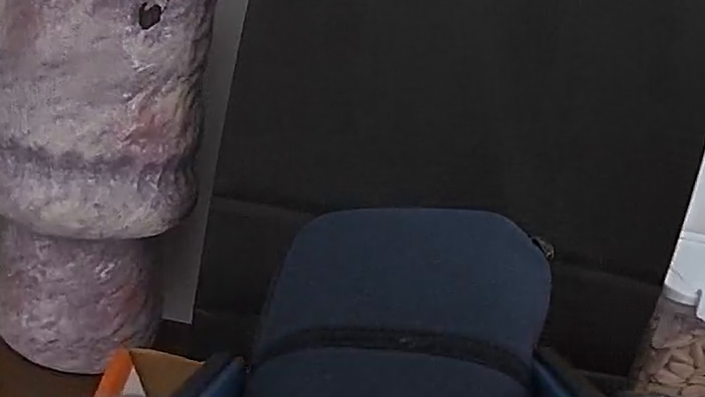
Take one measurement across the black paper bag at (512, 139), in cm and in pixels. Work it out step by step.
True size ~ 24.7 cm
Edges: (234, 75), (695, 182)
Size in pixels = sqrt((695 - 234)**2 + (182 - 75)**2) = 473 px
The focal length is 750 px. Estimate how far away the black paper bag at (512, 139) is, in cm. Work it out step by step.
Depth = focal length * true size / size in pixels = 750 * 24.7 / 473 = 39.2 cm
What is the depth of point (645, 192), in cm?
38.2
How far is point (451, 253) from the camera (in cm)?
14.8
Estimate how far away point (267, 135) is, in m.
0.37
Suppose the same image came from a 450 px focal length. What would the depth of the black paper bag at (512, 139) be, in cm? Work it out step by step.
Depth = focal length * true size / size in pixels = 450 * 24.7 / 473 = 23.5 cm
